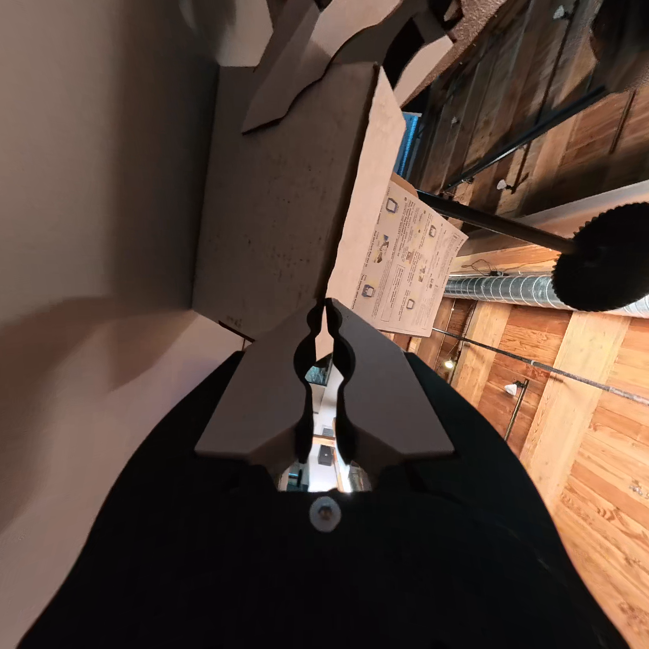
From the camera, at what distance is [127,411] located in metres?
0.149

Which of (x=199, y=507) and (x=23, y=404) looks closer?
(x=199, y=507)

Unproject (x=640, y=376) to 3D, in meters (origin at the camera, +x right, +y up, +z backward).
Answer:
(2.345, -0.388, -2.024)

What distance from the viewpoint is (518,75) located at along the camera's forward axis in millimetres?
4217

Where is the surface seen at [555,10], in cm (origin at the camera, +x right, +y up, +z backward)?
(315.6, 429.8, -372.4)

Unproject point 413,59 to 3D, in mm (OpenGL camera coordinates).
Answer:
(49, 144, -149)

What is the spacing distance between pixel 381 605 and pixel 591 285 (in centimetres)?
143.3

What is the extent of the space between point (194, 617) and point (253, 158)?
177mm

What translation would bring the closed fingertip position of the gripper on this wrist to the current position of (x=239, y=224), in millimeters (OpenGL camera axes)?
(-50, 45, -9)

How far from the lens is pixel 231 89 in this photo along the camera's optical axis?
153 millimetres

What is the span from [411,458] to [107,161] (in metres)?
0.134

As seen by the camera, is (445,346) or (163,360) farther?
(445,346)

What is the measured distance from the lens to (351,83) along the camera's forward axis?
12.3 centimetres

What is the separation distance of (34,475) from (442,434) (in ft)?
0.448

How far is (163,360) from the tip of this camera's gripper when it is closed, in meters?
0.118

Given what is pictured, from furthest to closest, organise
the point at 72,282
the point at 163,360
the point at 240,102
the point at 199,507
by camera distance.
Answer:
the point at 163,360 > the point at 240,102 > the point at 72,282 > the point at 199,507

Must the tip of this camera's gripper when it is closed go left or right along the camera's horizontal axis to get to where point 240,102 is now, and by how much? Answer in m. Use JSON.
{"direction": "left", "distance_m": 0.046}

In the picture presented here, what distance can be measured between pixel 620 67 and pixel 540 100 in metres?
5.425

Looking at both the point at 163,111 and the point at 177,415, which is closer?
the point at 177,415

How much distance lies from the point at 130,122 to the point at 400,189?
541 mm

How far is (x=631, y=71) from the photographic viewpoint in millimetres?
88

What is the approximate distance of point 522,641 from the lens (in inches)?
1.46

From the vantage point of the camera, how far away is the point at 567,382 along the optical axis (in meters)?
2.250

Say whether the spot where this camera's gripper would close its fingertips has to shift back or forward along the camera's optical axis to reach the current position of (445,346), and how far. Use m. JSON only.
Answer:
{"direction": "forward", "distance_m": 4.401}

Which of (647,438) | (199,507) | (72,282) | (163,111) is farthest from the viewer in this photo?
(647,438)

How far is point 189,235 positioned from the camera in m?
0.175

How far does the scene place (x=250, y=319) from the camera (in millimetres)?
167
